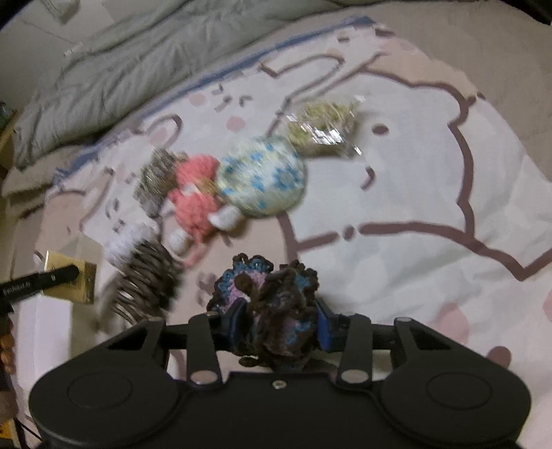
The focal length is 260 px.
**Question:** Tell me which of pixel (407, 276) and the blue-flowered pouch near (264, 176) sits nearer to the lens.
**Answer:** Pixel (407, 276)

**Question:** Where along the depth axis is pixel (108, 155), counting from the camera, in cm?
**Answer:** About 46.8 cm

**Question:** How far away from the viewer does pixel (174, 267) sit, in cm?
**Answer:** About 28.6 cm

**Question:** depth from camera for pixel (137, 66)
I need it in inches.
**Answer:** About 20.3 in

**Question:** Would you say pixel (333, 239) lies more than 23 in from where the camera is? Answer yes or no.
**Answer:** No

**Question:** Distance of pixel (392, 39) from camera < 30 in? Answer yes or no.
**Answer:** Yes

